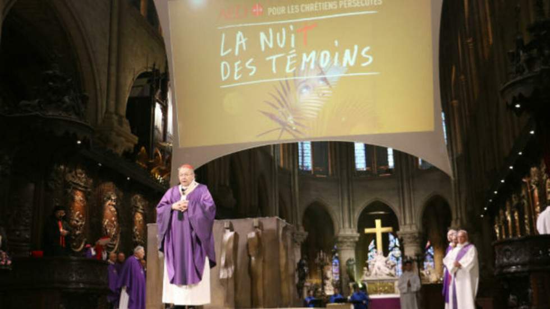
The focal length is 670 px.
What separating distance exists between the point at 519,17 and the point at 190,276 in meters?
8.64

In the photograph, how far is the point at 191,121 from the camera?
945 centimetres

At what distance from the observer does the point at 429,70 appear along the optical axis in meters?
8.76

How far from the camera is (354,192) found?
37.4 metres

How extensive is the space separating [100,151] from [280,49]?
6.32 m

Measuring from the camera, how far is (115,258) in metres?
12.3

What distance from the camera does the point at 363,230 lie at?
39.0 m

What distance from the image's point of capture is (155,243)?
27.7 feet

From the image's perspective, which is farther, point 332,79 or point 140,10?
point 140,10

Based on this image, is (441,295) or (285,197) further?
(285,197)

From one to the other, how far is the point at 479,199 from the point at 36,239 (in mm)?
14834

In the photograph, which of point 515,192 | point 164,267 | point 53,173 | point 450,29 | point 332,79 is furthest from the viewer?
point 450,29

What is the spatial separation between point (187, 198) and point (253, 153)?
21877 millimetres

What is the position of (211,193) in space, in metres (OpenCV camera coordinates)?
(-2.13, 1.31, 22.50)

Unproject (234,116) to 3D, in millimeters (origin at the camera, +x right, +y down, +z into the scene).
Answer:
(-555, -528, 9227)

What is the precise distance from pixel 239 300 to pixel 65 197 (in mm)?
6440

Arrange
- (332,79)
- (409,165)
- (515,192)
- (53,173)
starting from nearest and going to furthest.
(332,79), (53,173), (515,192), (409,165)

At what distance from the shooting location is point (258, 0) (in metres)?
9.37

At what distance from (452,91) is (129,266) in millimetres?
25042

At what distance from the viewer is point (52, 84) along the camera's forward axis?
10.3m

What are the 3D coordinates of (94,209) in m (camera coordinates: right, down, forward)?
(-3.93, 1.20, 14.54)

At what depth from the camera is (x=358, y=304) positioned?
16469mm
